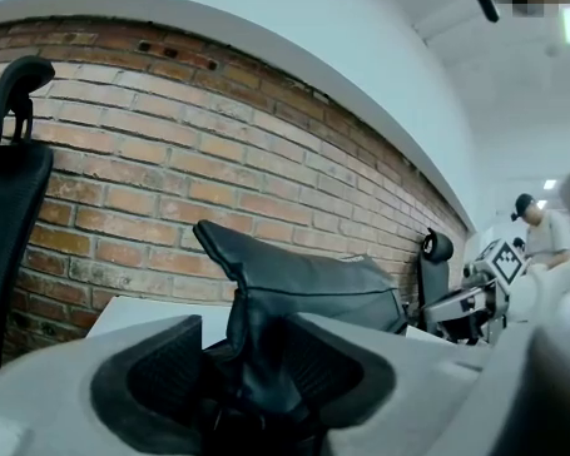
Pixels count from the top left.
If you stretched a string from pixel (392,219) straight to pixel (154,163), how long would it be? 93.8 cm
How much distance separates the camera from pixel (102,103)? 25.7 cm
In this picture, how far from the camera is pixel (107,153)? 28.1 cm
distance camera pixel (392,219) 84.7 cm
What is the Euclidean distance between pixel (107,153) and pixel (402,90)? 102.1 cm
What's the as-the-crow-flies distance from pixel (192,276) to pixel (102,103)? 47.3 cm
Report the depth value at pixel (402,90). 63.5 cm
